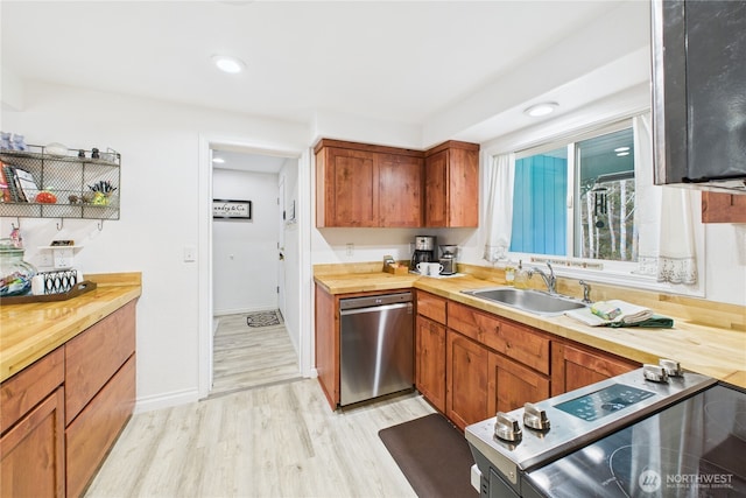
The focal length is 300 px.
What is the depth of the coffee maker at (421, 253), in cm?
308.6
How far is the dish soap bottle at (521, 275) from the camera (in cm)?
231.6
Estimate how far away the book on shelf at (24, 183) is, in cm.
189.6
